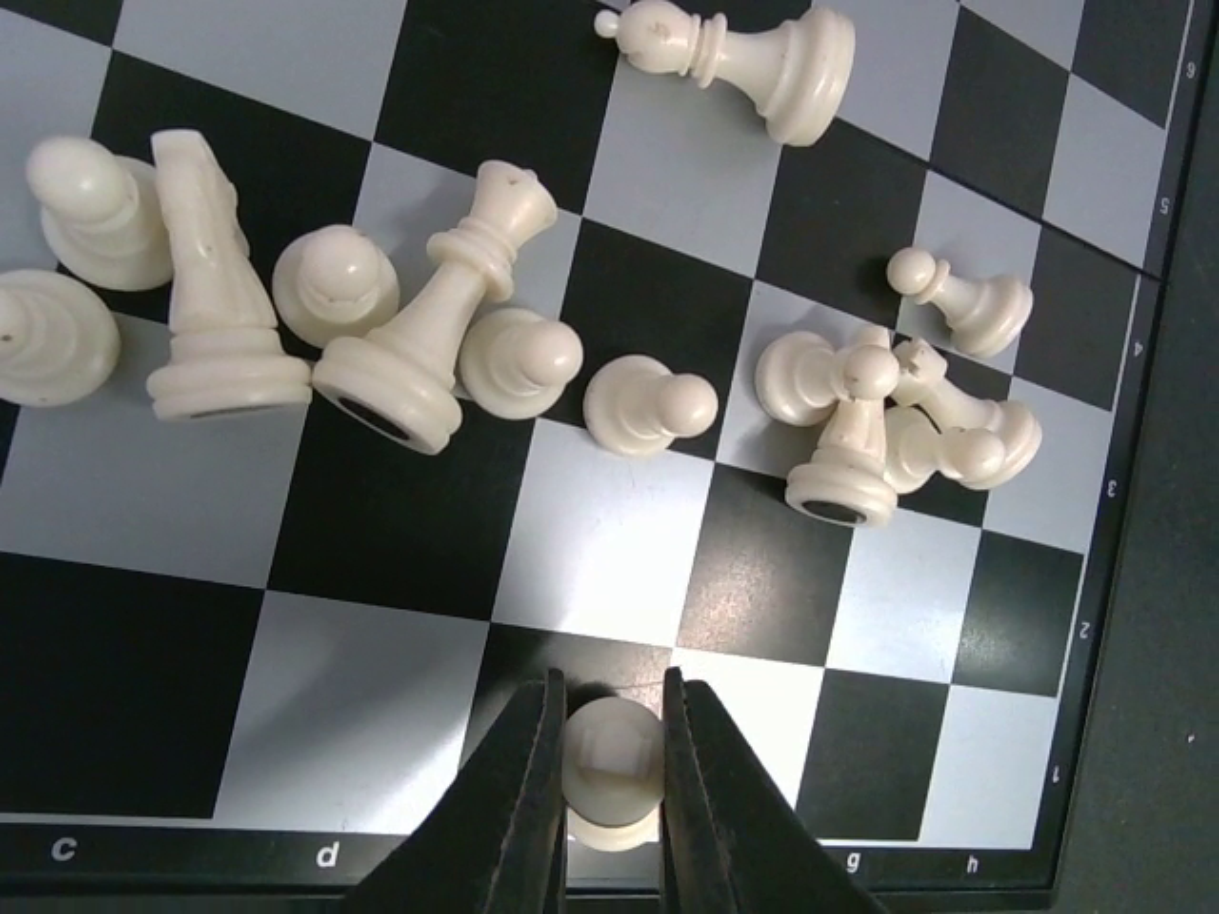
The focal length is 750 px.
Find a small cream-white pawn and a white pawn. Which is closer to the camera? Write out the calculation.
Small cream-white pawn: pixel (58, 328), depth ≈ 8.1 cm
White pawn: pixel (987, 313), depth ≈ 13.0 cm
Depths: 8.1 < 13.0
Answer: small cream-white pawn
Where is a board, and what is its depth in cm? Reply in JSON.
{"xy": [277, 617], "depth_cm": 10.0}
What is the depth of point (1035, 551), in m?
0.15
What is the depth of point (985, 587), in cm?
14.9
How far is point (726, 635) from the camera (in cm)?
12.7
